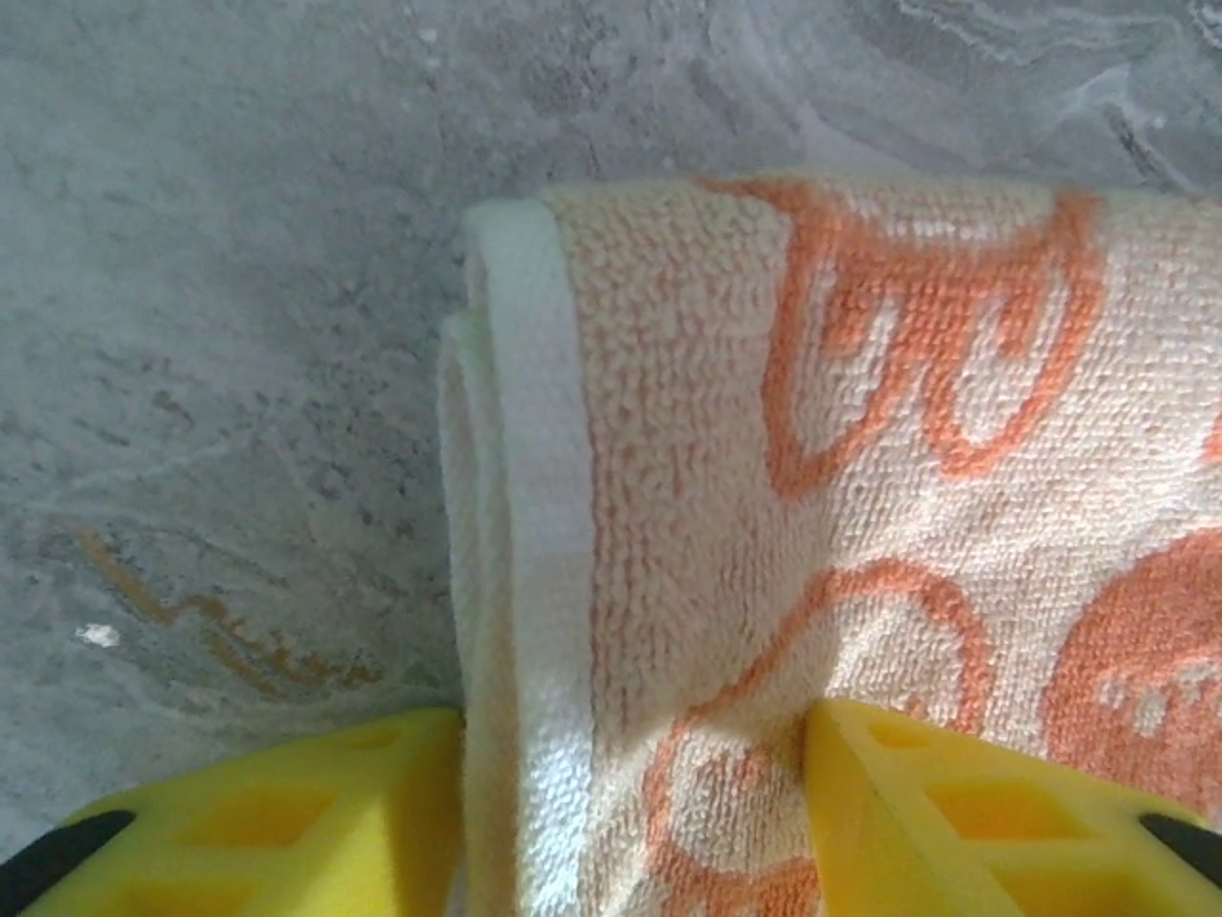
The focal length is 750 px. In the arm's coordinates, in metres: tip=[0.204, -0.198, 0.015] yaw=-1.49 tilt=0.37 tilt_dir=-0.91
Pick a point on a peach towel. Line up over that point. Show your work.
Peach towel: at (860, 419)
Spot straight below the gripper: (630, 741)
Error right in the image ≈ 0.021 m
Error up in the image ≈ 0.041 m
Image right, in the arm's axes = (cos(yaw), sin(yaw)) = (cos(-1.49), sin(-1.49)) = (0.081, -0.997)
Image up, in the arm's axes = (-sin(yaw), cos(yaw)) = (0.997, 0.081)
Move = error right * image right + error up * image up = 0.021 * (0.081, -0.997) + 0.041 * (0.997, 0.081) = (0.043, -0.018) m
New position = tip + move = (0.204, -0.198) + (0.043, -0.018) = (0.247, -0.216) m
Length of the move = sqrt(0.043^2 + (-0.018)^2) = 0.047 m
Lined up before moving (within 0.02 m)? 0.047 >= 0.02, so no
